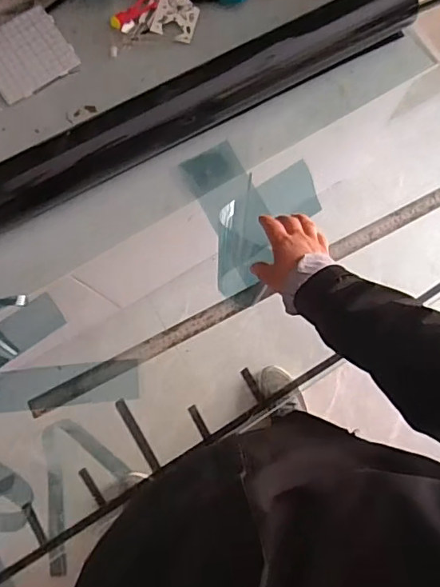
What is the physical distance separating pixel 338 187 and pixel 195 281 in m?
0.529

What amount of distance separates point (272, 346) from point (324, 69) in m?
0.868

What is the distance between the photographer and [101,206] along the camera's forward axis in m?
0.866

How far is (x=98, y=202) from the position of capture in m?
0.864

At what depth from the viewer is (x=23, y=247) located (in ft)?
2.811

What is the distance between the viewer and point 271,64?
2.594 ft

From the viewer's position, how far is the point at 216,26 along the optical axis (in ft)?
2.836

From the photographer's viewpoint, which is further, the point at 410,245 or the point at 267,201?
the point at 410,245

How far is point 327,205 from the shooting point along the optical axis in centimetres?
151.0

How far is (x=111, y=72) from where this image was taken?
2.814ft

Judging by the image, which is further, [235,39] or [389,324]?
[235,39]

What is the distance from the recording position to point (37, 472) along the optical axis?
4.963ft

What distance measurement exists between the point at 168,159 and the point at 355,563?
0.714 meters

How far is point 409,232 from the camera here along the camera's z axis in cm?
159.7

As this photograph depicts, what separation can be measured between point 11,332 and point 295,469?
581 mm

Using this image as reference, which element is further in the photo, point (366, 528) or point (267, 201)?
point (267, 201)

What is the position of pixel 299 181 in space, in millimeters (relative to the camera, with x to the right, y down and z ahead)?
(135, -189, 812)

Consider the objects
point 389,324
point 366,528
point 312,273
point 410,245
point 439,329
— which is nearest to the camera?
point 366,528

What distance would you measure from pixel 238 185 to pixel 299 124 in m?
0.152

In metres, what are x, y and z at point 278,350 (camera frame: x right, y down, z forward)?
(0.174, 0.164, 1.488)

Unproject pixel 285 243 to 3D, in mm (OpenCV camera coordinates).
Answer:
(85, -66, 635)

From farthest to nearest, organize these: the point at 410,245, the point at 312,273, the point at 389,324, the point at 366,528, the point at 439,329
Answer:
the point at 410,245 → the point at 312,273 → the point at 389,324 → the point at 439,329 → the point at 366,528

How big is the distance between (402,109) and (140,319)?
1063 millimetres
